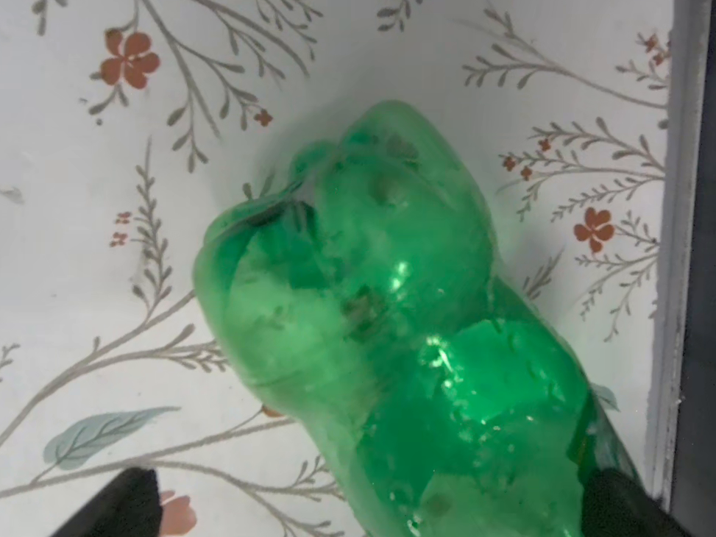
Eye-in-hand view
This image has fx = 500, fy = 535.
Q: So how far away from us is the surface at <196, 48> in this picture?
A: The z-distance from the camera to the surface at <196, 48> is 120 mm.
Q: So how far away from us is the surface at <490, 12> in this picture?
A: The z-distance from the camera to the surface at <490, 12> is 137 mm.
Q: So how far away from us is the surface at <664, 132> in this picture?
A: The z-distance from the camera to the surface at <664, 132> is 160 mm.
Q: So how far away from us is the surface at <100, 287> in this picture?
A: The z-distance from the camera to the surface at <100, 287> is 127 mm.
Q: So how far away from us is the surface at <176, 43> in this picture?
A: The z-distance from the camera to the surface at <176, 43> is 119 mm.
Q: So how far away from us is the surface at <553, 199> in this picture?
A: The z-distance from the camera to the surface at <553, 199> is 154 mm.
Q: how far away is the surface at <664, 132> from the surface at <196, 48>
A: Straight-line distance, the surface at <196, 48> to the surface at <664, 132>: 150 mm.
